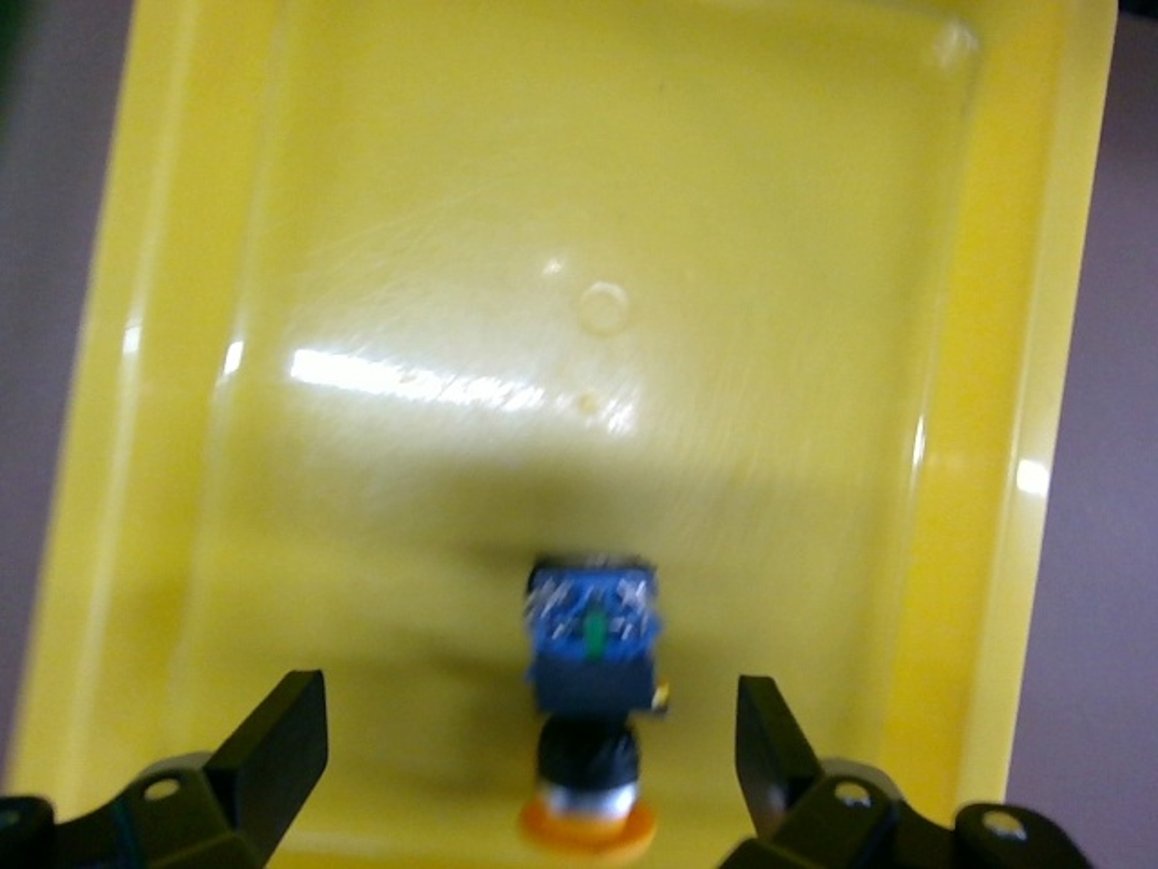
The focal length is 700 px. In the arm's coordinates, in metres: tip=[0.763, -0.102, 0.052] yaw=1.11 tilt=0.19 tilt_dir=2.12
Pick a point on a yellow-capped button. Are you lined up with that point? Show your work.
Yellow-capped button: pixel (592, 676)
Going straight down, the gripper lands at: (533, 664)
Offset right in the image: about 0.015 m
Offset up in the image: about -0.004 m
Image right, in the arm's axes = (cos(yaw), sin(yaw)) = (cos(1.11), sin(1.11)) = (0.445, 0.896)
Image up, in the arm's axes = (-sin(yaw), cos(yaw)) = (-0.896, 0.445)
Move = offset right * image right + offset up * image up = 0.015 * (0.445, 0.896) + (-0.004) * (-0.896, 0.445) = (0.010, 0.012) m
New position = tip + move = (0.763, -0.102) + (0.010, 0.012) = (0.773, -0.090) m
Length of the move = sqrt(0.010^2 + 0.012^2) = 0.016 m
Lined up (within 0.02 m)? 0.016 < 0.02, so yes
